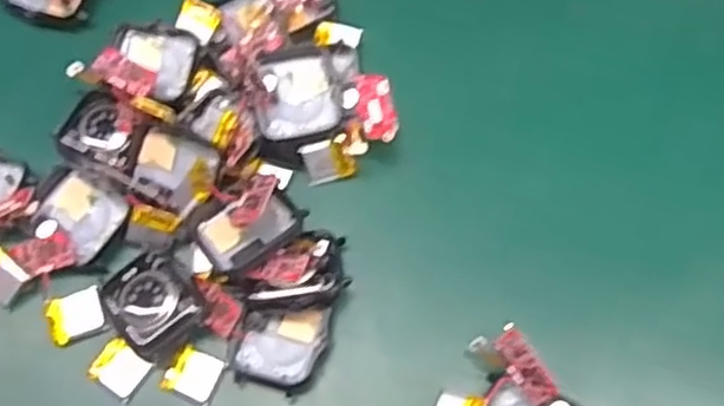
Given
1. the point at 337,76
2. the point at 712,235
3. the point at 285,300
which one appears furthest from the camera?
the point at 712,235

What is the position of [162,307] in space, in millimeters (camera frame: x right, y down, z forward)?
(-82, 43, 320)

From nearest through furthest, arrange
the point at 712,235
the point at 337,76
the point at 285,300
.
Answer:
the point at 285,300 < the point at 337,76 < the point at 712,235

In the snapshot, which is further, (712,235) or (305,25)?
(712,235)

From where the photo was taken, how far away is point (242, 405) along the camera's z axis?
0.32 metres

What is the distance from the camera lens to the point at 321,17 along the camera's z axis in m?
0.38

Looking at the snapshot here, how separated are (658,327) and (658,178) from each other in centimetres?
15.8

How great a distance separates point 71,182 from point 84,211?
0.047 ft

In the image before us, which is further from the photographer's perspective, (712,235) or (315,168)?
(712,235)

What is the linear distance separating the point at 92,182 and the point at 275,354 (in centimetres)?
11.3

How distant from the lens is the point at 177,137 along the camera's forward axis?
0.34 m

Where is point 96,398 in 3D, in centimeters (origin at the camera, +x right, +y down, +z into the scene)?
(-11.0, 8.1, 32.2)

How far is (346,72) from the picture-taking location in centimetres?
35.1

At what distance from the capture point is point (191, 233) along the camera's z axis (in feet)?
1.09

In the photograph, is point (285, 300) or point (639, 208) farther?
point (639, 208)

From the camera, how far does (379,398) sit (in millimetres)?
326

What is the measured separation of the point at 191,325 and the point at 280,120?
0.10 meters

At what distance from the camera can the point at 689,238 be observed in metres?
0.78

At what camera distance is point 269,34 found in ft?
1.20

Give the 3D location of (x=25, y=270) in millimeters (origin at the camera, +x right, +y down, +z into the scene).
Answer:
(-144, 29, 333)

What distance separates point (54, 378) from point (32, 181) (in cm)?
8.9

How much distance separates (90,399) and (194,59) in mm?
156

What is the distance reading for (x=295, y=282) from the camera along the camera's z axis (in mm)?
320
